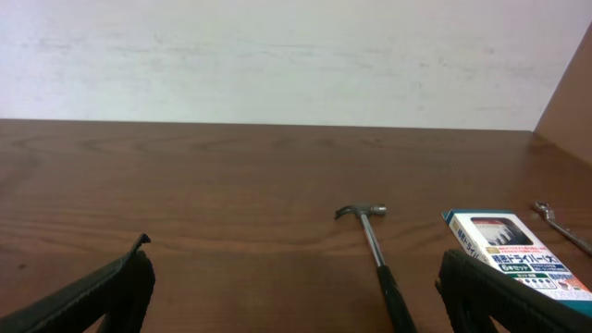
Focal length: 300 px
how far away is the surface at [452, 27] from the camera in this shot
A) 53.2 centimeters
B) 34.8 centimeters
A
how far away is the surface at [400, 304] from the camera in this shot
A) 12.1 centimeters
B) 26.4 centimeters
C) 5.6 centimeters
B
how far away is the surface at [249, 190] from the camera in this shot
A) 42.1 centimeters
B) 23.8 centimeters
A
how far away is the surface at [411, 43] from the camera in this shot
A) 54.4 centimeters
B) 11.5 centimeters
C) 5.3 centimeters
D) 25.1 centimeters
A
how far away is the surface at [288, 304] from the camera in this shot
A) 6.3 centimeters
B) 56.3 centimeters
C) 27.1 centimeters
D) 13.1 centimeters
C
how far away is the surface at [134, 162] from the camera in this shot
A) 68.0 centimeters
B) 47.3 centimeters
B
